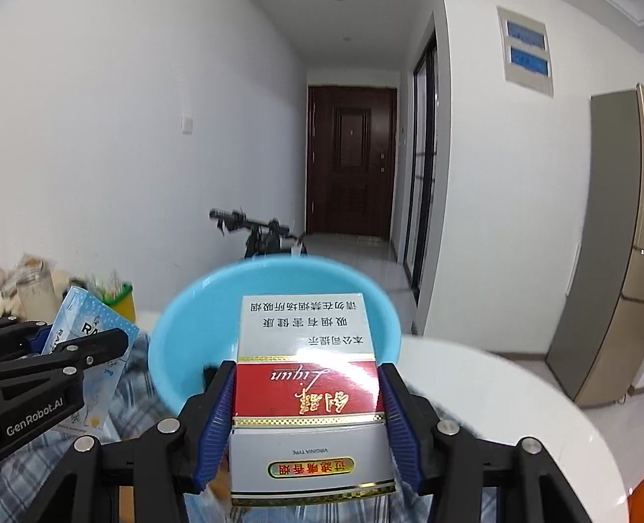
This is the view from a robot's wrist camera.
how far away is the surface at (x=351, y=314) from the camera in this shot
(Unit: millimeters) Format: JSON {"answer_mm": 125}
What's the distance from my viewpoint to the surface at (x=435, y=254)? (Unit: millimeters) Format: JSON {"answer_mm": 1584}
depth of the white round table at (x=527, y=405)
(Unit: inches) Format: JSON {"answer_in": 14.6}
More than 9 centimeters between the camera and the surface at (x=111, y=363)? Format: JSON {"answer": true}
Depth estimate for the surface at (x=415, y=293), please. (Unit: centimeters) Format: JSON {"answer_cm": 257.0}
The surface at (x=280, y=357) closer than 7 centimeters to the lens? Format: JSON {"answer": false}
